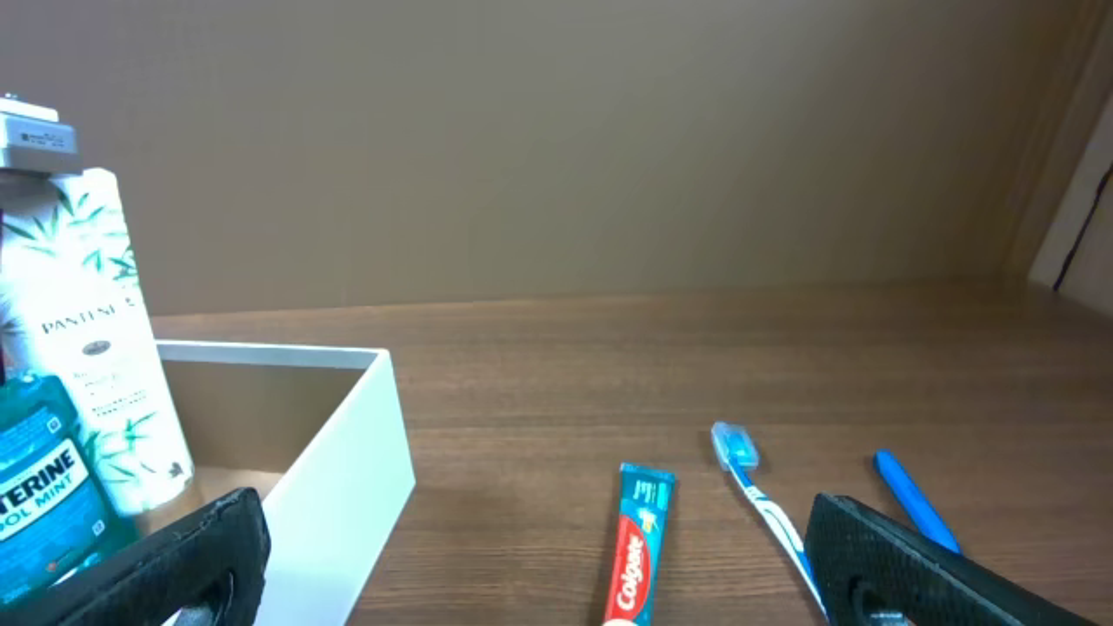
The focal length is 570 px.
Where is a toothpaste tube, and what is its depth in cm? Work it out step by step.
Location: (647, 484)
Edge pixels: (616, 544), (659, 549)
Apparent size = √((659 − 616)² + (549 − 544)²) = 43 px
Actual size ≈ 2.4 cm
Depth = focal length × actual size / apparent size = 570 × 2.4 / 43 = 31.8 cm
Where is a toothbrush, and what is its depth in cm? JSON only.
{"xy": [736, 451], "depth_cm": 37.3}
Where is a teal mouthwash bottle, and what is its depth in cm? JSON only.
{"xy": [63, 531], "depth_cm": 26.3}
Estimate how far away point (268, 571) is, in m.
0.22
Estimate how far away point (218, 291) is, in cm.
62.3
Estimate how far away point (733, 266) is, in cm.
62.5
